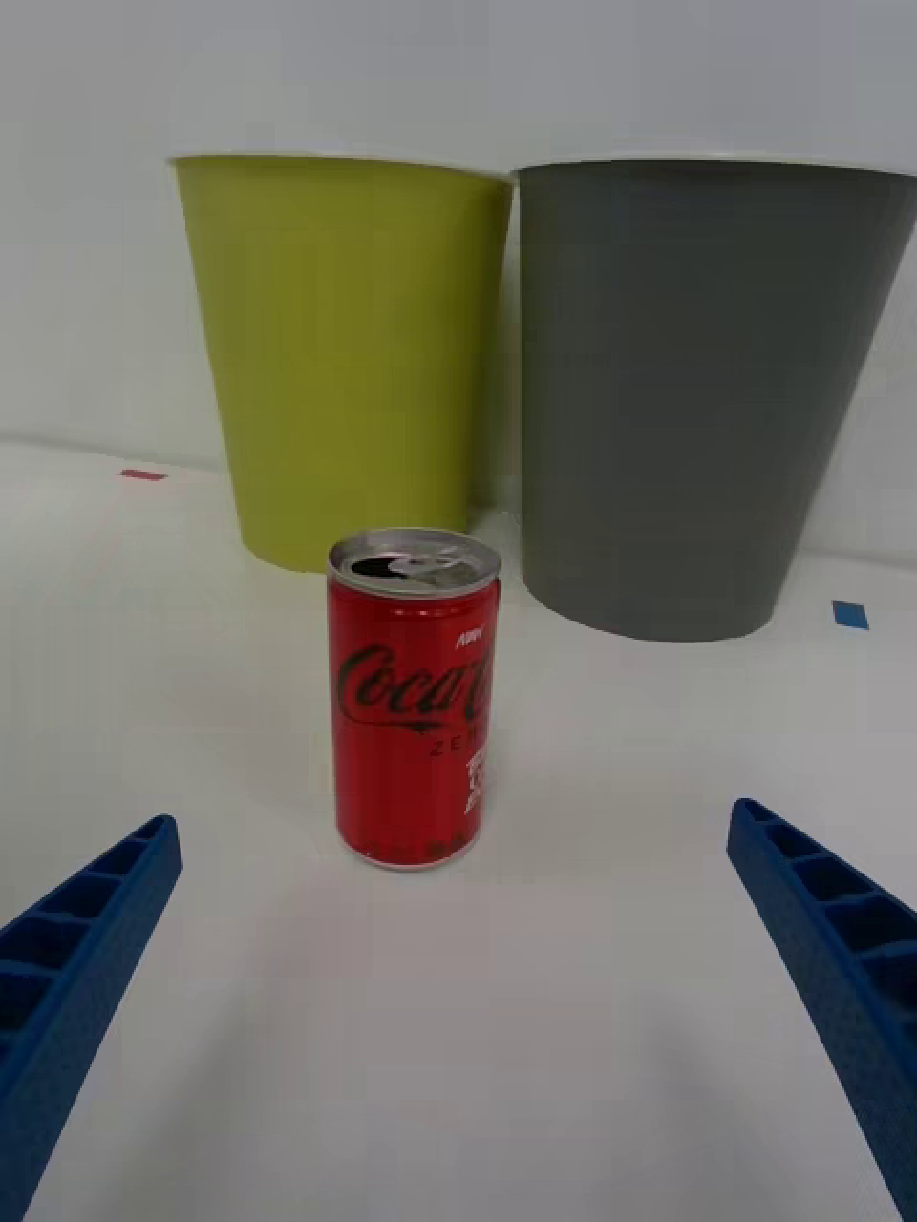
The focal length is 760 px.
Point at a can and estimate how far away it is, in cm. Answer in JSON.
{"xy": [413, 697], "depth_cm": 21.7}
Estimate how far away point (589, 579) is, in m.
0.414
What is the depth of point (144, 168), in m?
0.563
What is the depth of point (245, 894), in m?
0.239
